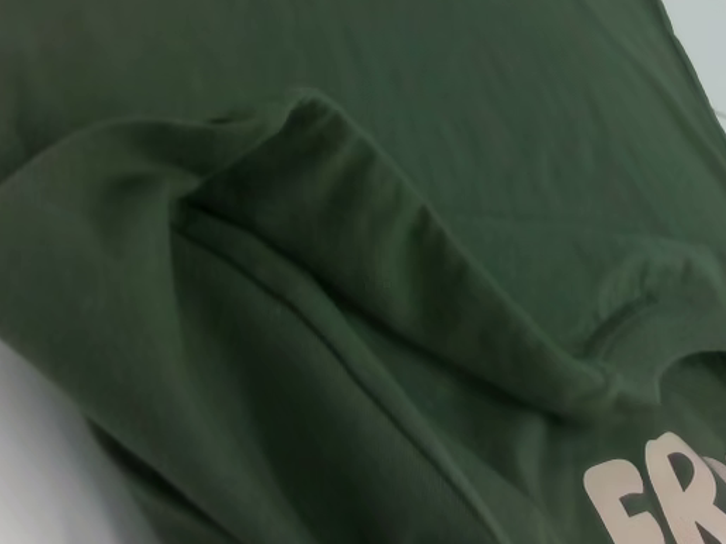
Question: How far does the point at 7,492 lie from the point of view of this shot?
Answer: About 0.175 meters

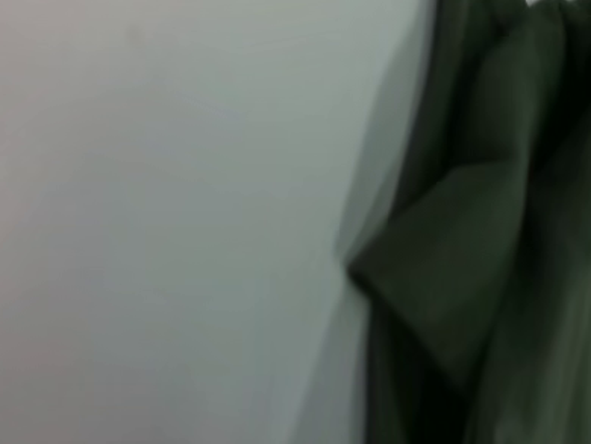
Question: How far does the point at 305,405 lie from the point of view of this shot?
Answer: About 0.182 meters

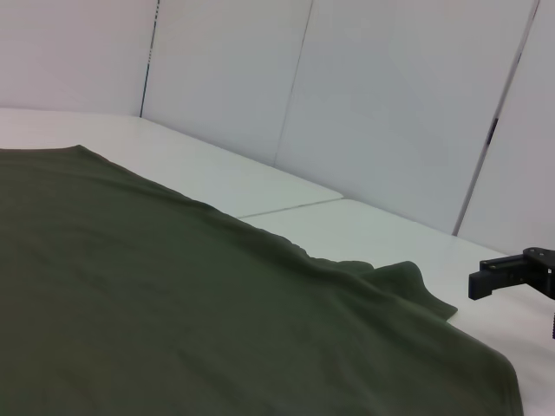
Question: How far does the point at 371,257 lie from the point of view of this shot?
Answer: About 0.658 meters

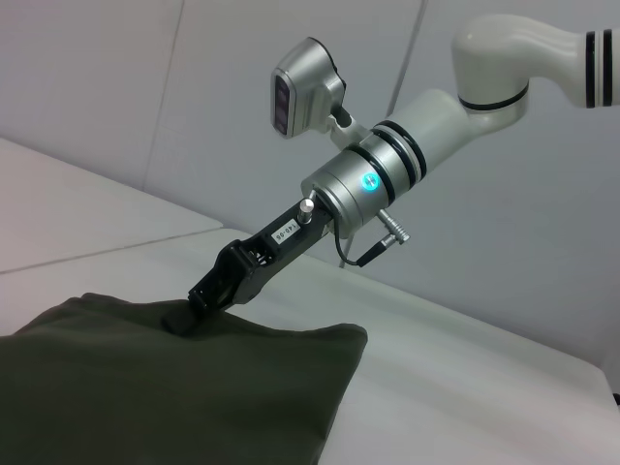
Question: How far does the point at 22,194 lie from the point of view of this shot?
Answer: About 0.780 meters

